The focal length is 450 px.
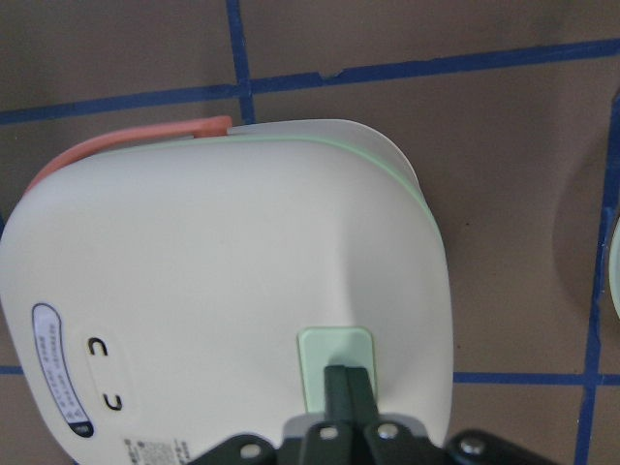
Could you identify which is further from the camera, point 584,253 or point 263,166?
point 584,253

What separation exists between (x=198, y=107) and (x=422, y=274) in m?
0.230

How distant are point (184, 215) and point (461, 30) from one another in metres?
0.221

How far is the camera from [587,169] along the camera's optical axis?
29.3cm

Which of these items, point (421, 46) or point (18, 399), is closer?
point (421, 46)

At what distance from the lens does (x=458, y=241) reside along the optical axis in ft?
1.061

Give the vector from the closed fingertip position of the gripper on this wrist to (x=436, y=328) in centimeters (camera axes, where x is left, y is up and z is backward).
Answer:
(-3.5, 2.3, -0.9)

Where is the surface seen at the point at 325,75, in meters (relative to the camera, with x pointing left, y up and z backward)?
(-0.007, 0.105, -0.303)

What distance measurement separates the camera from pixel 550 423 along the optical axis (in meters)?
0.358

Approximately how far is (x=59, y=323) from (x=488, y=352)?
0.973 ft

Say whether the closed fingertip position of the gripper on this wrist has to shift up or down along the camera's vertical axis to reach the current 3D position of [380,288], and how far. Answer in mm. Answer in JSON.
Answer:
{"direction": "up", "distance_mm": 40}

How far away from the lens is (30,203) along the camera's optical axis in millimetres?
170

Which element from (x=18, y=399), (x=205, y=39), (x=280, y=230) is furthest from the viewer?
(x=18, y=399)

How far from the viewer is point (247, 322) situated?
0.162m

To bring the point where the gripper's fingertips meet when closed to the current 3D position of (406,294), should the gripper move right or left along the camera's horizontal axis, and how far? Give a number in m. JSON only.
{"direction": "right", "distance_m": 0.021}

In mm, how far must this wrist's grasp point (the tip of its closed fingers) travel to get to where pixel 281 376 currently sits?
25

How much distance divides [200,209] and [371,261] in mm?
62

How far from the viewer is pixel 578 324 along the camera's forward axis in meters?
0.327

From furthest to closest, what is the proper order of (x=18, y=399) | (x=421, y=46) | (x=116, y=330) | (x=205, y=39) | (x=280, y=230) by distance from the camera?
(x=18, y=399), (x=205, y=39), (x=421, y=46), (x=116, y=330), (x=280, y=230)

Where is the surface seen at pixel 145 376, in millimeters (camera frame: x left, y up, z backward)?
(67, -58, -177)

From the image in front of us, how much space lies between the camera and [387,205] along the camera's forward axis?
0.155 m

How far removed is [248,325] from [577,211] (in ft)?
0.822

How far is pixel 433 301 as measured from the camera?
0.166 m

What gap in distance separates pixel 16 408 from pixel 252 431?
1.374 feet

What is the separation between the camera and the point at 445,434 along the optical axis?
0.623 ft

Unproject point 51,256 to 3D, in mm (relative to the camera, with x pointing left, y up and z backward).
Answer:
(100, -10, -169)
